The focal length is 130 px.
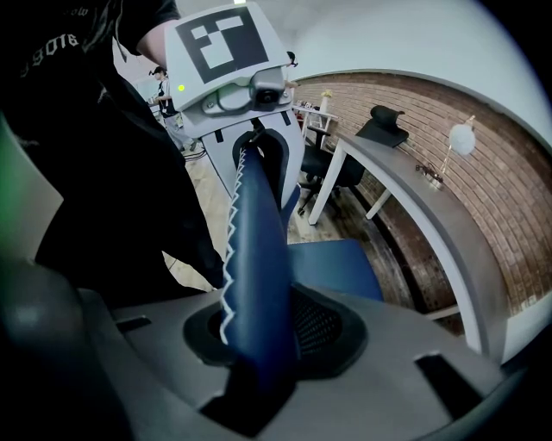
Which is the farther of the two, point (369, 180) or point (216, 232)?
point (369, 180)

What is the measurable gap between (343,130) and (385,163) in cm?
161.8

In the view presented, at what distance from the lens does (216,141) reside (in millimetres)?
105

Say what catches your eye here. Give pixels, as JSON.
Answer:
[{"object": "blue chair backrest", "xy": [258, 251]}]

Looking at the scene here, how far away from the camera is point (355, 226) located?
113.9 centimetres

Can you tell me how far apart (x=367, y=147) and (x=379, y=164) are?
144 millimetres

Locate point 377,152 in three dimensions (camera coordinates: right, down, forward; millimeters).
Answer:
(449, -291, 446)

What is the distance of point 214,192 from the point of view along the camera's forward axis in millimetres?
1269

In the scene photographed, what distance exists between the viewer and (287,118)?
111 millimetres

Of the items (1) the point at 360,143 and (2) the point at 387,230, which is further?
(2) the point at 387,230

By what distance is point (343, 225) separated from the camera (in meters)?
1.13

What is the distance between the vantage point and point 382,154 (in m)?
0.44

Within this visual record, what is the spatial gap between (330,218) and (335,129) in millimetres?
1486

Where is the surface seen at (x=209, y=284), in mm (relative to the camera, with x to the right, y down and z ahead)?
(-414, 420, 716)

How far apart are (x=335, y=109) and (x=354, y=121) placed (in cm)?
54.8

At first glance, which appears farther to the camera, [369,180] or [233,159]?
[369,180]

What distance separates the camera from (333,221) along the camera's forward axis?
1148 mm

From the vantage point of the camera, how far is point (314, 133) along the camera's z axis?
2246mm
